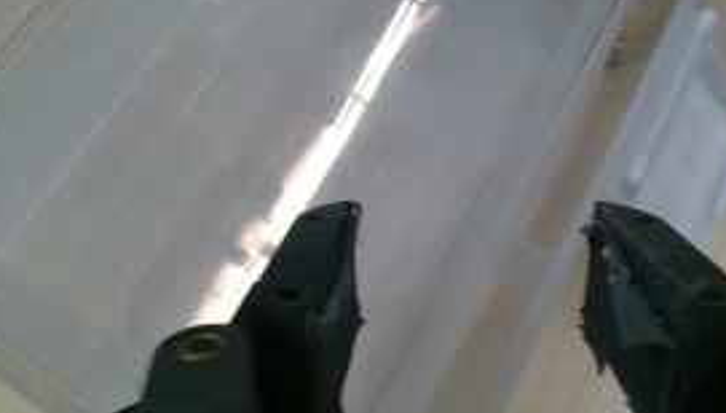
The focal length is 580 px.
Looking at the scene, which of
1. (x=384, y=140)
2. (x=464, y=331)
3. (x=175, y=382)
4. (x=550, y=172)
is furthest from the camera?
(x=384, y=140)

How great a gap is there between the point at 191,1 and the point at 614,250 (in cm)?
33.9

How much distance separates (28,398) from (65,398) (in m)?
0.02

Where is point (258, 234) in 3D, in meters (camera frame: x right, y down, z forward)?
(-0.049, 0.014, 0.287)

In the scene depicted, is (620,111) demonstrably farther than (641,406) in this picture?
Yes

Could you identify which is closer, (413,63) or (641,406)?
(641,406)

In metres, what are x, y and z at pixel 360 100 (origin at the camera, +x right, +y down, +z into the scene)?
(0.000, -0.055, 0.306)

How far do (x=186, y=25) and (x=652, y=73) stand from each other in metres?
0.28

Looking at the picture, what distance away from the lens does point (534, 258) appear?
0.810 feet

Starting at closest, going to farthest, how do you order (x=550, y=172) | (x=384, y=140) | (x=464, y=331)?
(x=464, y=331)
(x=550, y=172)
(x=384, y=140)

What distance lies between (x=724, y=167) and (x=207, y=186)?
234mm

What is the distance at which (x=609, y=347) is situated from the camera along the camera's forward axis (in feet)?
0.28

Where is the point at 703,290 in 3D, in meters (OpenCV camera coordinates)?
(0.044, 0.011, 0.071)

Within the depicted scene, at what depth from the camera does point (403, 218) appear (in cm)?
27.1

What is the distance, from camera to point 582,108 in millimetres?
272

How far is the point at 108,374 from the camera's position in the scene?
0.28 meters

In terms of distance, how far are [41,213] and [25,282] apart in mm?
38

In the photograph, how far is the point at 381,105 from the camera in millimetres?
302

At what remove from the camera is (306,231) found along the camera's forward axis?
3.77 inches

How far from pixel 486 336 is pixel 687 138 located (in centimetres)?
11.0

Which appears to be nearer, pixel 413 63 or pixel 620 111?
pixel 620 111

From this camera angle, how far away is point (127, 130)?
13.23 inches

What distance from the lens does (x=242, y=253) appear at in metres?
0.28
